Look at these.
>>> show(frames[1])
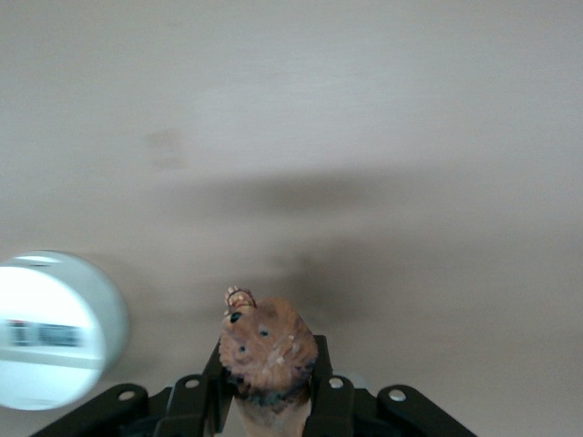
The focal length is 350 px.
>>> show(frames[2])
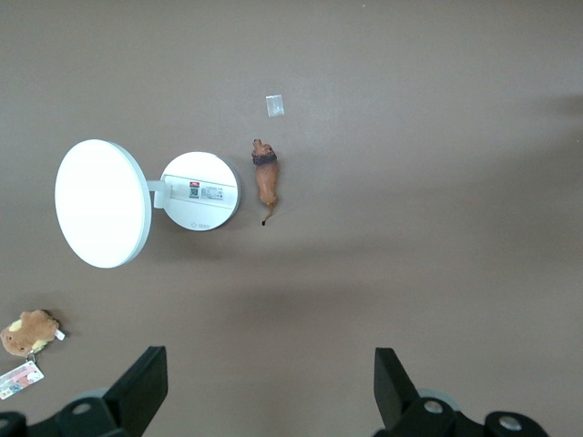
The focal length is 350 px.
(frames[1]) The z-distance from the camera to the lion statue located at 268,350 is 122 millimeters.
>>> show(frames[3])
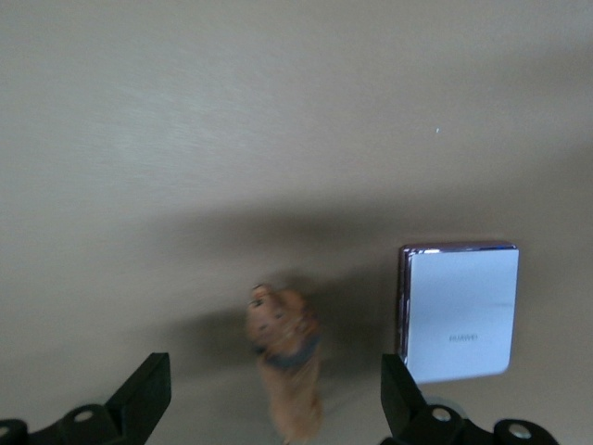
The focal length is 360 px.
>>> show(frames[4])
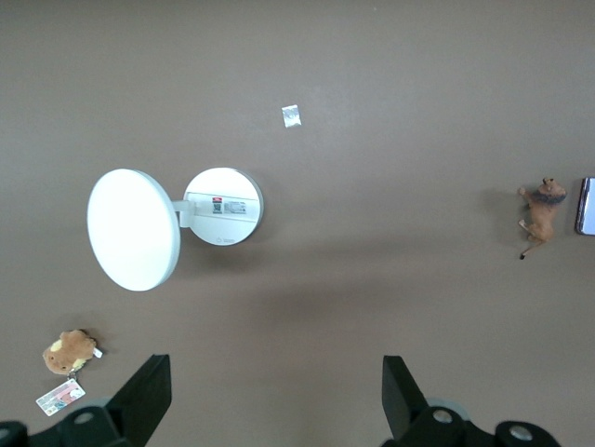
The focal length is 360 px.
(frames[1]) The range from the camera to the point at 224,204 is 271 millimeters.
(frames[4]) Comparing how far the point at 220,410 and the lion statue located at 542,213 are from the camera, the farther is the point at 220,410.
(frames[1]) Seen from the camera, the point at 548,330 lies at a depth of 286 millimeters.
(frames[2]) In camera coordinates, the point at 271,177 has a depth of 505 millimeters.
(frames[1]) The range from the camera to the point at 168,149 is 263 millimeters.
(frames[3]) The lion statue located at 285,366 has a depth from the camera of 182 millimeters.
